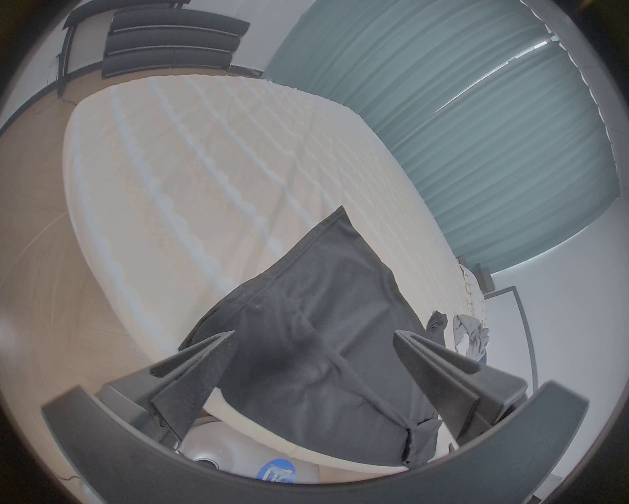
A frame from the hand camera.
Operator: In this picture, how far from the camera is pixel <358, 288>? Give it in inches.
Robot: 10.2 inches
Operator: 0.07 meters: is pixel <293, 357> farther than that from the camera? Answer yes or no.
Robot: yes
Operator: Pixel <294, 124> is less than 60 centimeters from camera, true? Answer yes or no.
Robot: yes
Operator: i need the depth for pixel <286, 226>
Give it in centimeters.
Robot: 23.1 centimeters
